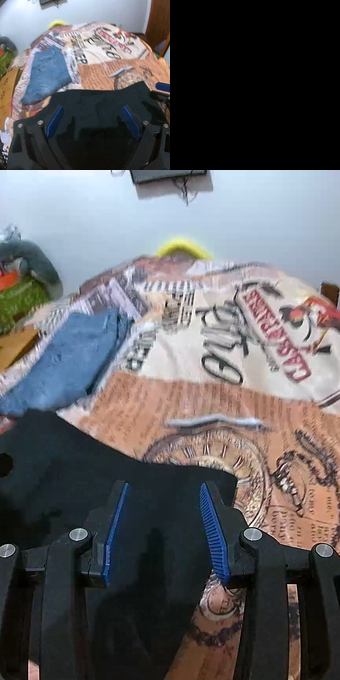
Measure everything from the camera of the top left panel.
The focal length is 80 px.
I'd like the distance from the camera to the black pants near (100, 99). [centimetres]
18.2 centimeters.
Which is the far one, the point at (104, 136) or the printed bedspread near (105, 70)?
The printed bedspread near (105, 70).
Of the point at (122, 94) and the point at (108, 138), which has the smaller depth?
The point at (108, 138).
